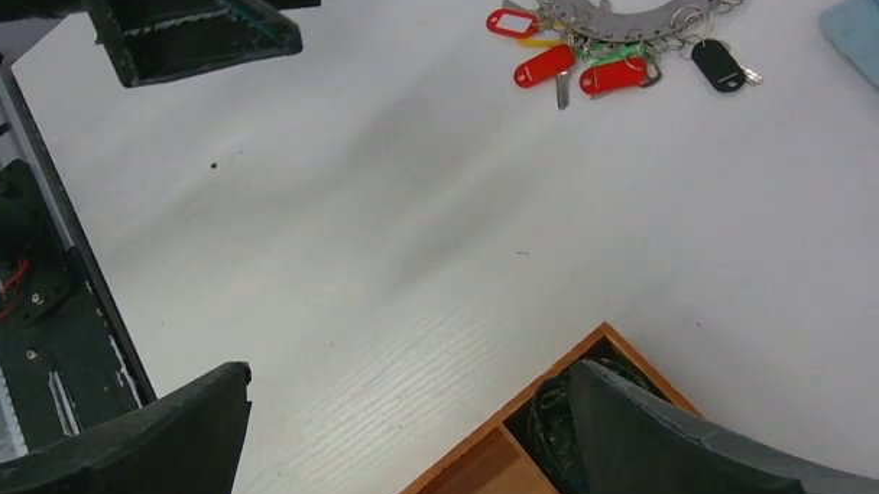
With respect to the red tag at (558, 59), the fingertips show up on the left side of the frame.
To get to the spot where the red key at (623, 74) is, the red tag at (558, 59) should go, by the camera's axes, 4.3 cm right, 2.0 cm down and 2.1 cm back.
